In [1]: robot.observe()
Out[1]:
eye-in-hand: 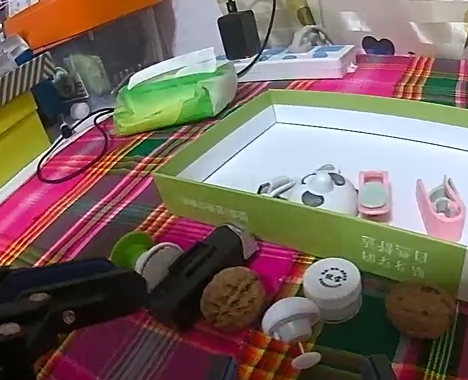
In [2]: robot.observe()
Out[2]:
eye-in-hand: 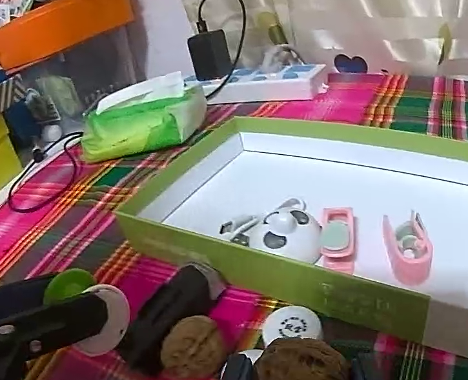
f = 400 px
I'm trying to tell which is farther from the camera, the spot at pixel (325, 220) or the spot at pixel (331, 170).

the spot at pixel (331, 170)

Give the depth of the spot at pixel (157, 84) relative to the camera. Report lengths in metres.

0.428 metres

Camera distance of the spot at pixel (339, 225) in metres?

0.212 metres

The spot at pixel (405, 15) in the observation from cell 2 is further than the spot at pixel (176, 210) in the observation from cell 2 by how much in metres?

0.133 metres

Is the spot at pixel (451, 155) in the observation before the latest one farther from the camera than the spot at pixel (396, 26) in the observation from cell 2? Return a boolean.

false

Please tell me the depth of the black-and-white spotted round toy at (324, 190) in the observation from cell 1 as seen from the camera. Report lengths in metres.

0.226 metres

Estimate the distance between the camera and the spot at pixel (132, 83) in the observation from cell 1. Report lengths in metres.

0.460 metres

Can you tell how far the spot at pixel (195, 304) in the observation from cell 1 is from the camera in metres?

0.193 metres

